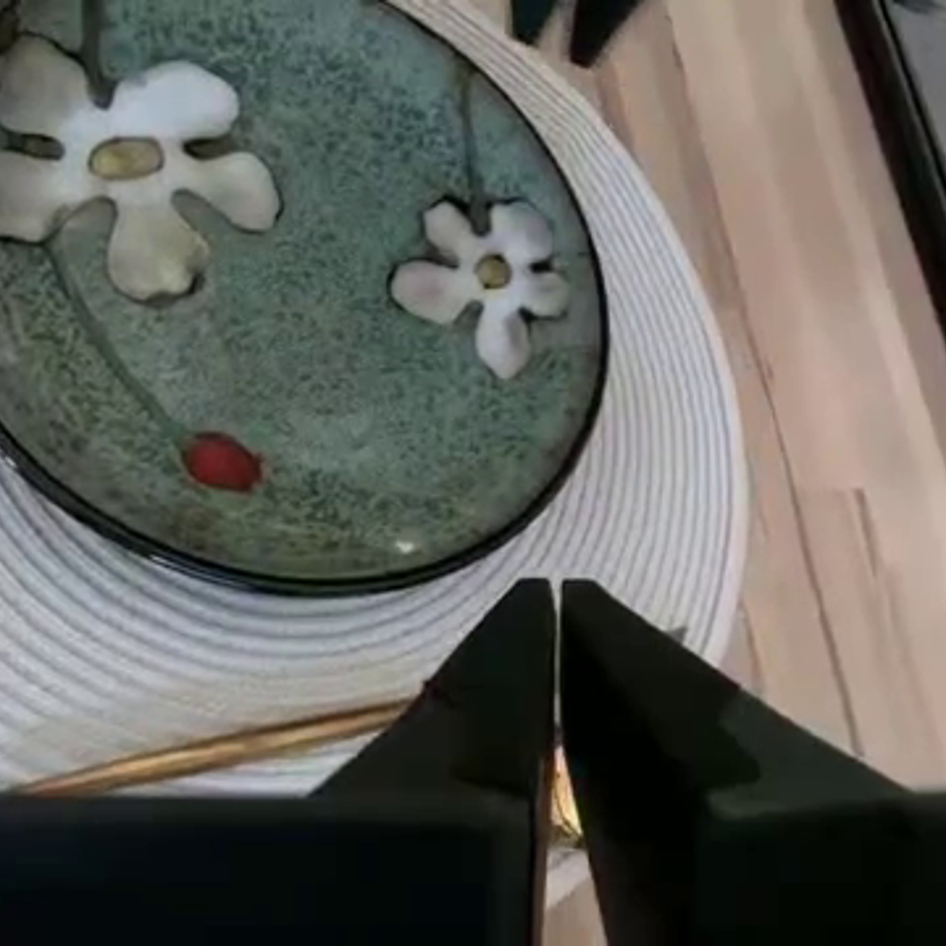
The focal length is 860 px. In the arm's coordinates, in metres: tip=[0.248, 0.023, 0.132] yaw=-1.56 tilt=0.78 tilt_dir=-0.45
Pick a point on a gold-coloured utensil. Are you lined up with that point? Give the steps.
Gold-coloured utensil: at (211, 758)
Going straight down, the gripper lands at: (300, 700)
Offset right in the image ≈ -0.023 m
Offset up in the image ≈ -0.016 m
Image right, in the arm's axes = (cos(yaw), sin(yaw)) = (cos(-1.56), sin(-1.56)) = (0.011, -1.000)
Image up, in the arm's axes = (-sin(yaw), cos(yaw)) = (1.000, 0.011)
Move = offset right * image right + offset up * image up = -0.023 * (0.011, -1.000) + (-0.016) * (1.000, 0.011) = (-0.016, 0.023) m
Goal = tip + move = (0.248, 0.023) + (-0.016, 0.023) = (0.232, 0.046) m
Length of the move = sqrt((-0.016)^2 + 0.023^2) = 0.028 m
Lined up (within 0.02 m)? 0.028 >= 0.02, so no
